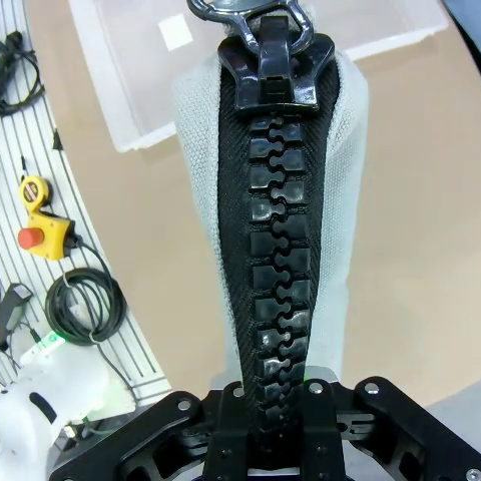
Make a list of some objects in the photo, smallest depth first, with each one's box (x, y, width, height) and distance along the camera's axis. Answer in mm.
- clear plastic bin: [70, 0, 378, 151], 437 mm
- coiled black cable: [45, 244, 81, 102], 623 mm

